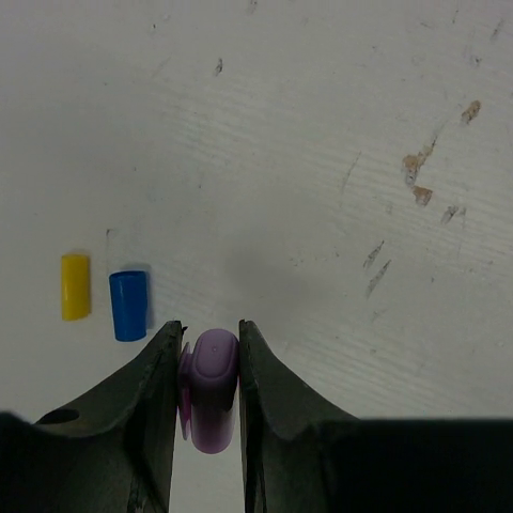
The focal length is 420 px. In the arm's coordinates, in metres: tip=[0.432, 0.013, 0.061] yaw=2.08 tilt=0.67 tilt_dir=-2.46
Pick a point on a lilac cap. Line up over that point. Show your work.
Lilac cap: at (207, 371)
Spot straight below the gripper: (216, 328)
Error right in the image ≈ 0.003 m
Error up in the image ≈ -0.004 m
Image right, in the arm's axes = (cos(yaw), sin(yaw)) = (cos(2.08), sin(2.08)) = (-0.487, 0.873)
Image up, in the arm's axes = (-sin(yaw), cos(yaw)) = (-0.873, -0.487)
Move = error right * image right + error up * image up = 0.003 * (-0.487, 0.873) + (-0.004) * (-0.873, -0.487) = (0.002, 0.005) m
Goal = tip + move = (0.432, 0.013) + (0.002, 0.005) = (0.434, 0.018) m
Distance to move = sqrt(0.002^2 + 0.005^2) = 0.005 m
Already lined up (within 0.02 m)? 0.005 < 0.02, so yes
